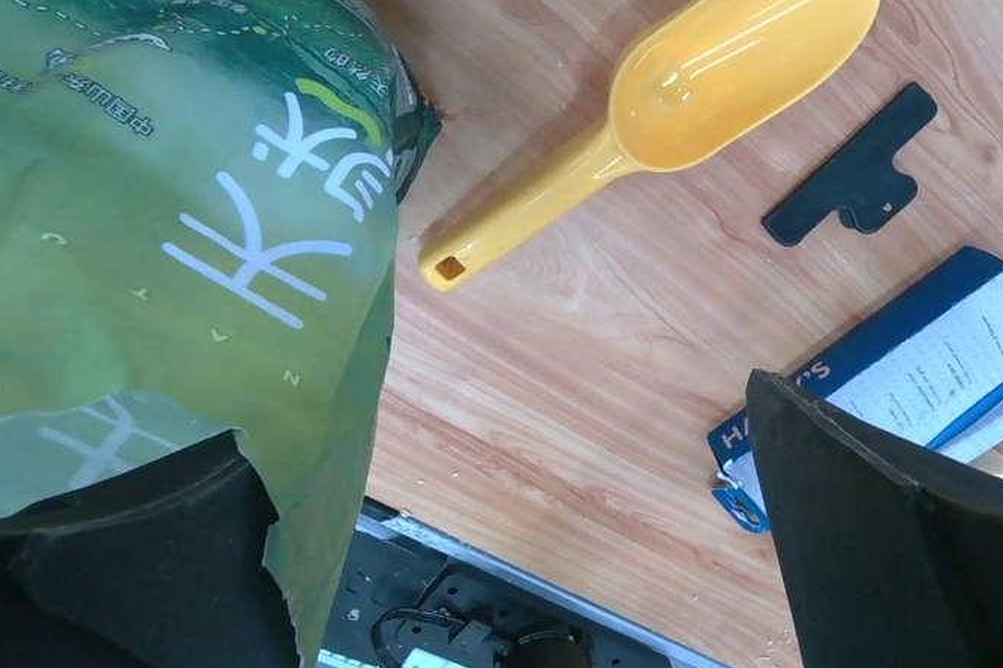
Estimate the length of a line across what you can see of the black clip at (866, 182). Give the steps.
Actual size ≈ 4.5 cm
Opposite edges: (837, 151), (895, 213)
Size in the image = √((895 - 837)² + (213 - 151)²) = 85 px
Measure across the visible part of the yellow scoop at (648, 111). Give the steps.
Actual size ≈ 5.3 cm
Opposite edges: (619, 66), (684, 168)
Size in the image = √((684 - 619)² + (168 - 66)²) = 121 px
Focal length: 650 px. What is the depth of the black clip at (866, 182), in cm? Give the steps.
Distance = focal length × actual size / size in the image = 650 × 4.5 / 85 = 34.4 cm
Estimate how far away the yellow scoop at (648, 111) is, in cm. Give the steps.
Distance = focal length × actual size / size in the image = 650 × 5.3 / 121 = 28.5 cm
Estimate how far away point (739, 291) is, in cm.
35.9
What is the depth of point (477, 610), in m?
0.426
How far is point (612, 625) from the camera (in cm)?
45.8
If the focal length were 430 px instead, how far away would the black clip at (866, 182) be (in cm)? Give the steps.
Distance = focal length × actual size / size in the image = 430 × 4.5 / 85 = 22.8 cm
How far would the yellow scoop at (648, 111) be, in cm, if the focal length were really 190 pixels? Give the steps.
Distance = focal length × actual size / size in the image = 190 × 5.3 / 121 = 8.3 cm
